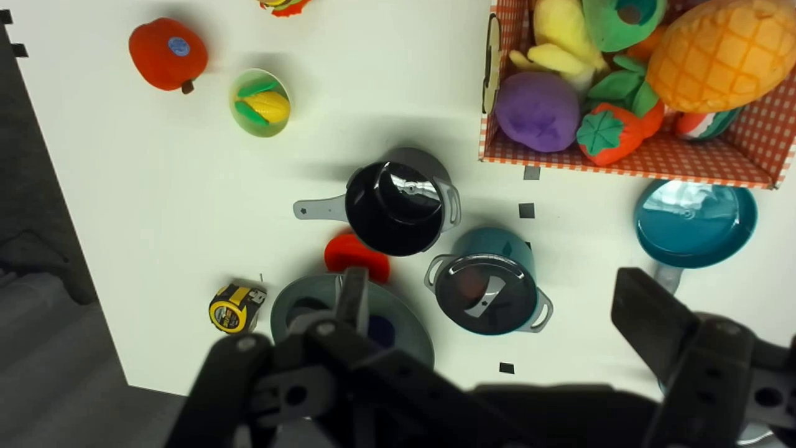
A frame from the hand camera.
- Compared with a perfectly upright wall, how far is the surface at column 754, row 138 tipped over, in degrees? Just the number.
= 13
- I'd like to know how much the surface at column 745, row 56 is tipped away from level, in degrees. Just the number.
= 10
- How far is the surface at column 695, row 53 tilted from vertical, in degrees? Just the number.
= 45
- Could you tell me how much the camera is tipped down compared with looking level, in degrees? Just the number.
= 61
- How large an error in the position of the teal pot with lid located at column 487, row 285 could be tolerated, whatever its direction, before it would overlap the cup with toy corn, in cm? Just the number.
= 23
